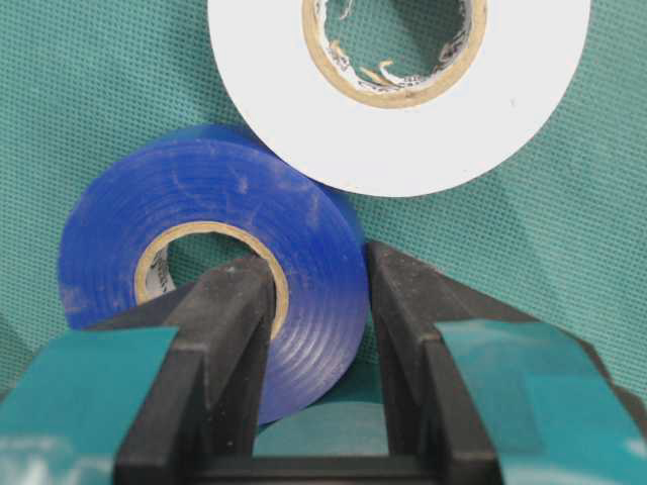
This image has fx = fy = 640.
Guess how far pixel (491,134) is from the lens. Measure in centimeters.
about 13.4 centimeters

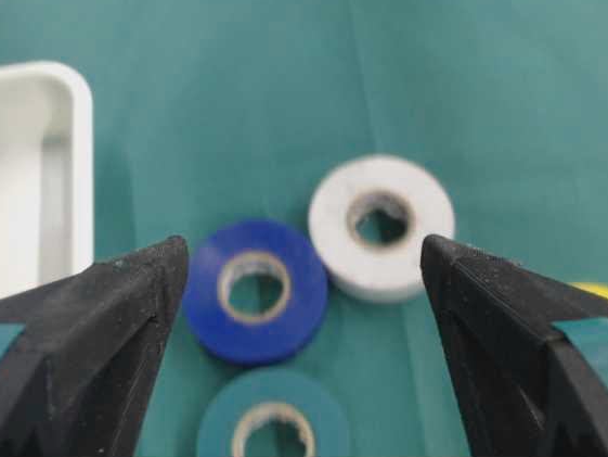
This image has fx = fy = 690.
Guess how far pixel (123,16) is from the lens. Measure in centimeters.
about 45.8 centimeters

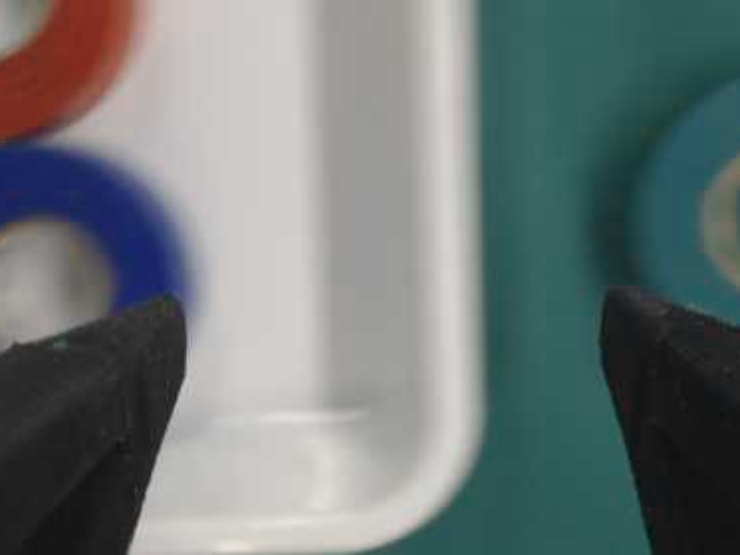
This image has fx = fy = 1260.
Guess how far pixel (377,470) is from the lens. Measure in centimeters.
about 30.5 centimeters

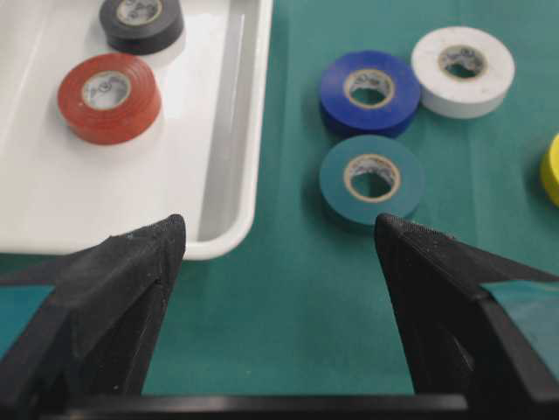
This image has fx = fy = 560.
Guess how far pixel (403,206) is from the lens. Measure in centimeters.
about 36.3 centimeters

